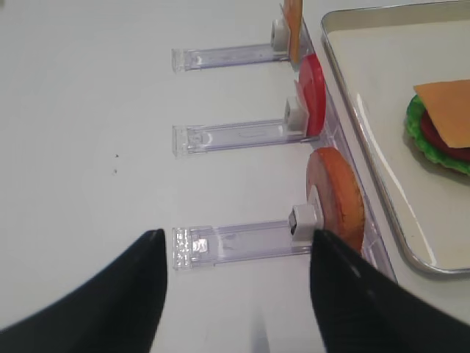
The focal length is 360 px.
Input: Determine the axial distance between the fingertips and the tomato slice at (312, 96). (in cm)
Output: 24.7
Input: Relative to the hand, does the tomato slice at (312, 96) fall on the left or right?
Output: right
